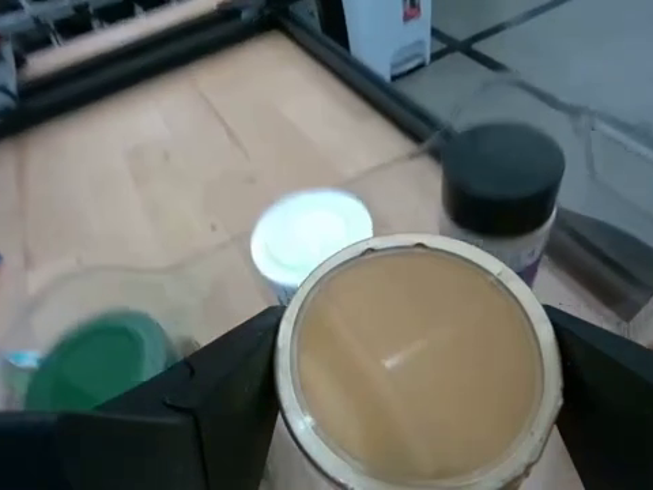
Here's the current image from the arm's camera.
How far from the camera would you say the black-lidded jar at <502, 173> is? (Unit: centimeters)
15.1
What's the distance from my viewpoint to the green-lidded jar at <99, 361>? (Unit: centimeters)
14.4
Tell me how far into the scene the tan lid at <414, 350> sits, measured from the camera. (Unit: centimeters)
9.1
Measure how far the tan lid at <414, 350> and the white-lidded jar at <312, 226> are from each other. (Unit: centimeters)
7.8
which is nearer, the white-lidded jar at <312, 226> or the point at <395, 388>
point at <395, 388>
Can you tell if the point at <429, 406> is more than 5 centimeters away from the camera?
Yes
